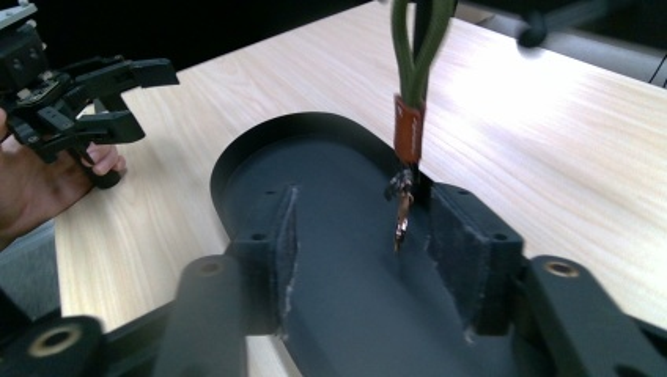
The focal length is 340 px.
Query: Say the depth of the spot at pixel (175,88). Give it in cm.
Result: 46.9
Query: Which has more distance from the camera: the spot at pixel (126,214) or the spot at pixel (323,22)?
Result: spot at pixel (323,22)
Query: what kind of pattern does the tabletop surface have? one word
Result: Woodgrain
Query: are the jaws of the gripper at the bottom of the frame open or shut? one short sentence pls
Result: The jaws are open.
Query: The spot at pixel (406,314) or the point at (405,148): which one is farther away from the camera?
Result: spot at pixel (406,314)
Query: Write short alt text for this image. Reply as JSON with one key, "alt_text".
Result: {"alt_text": "Wrist camera view of open black gripper jaws over a dark tray on a pale wooden table, with a green cord with a brown band hanging near the right jaw and a hand holding another gripper at left."}
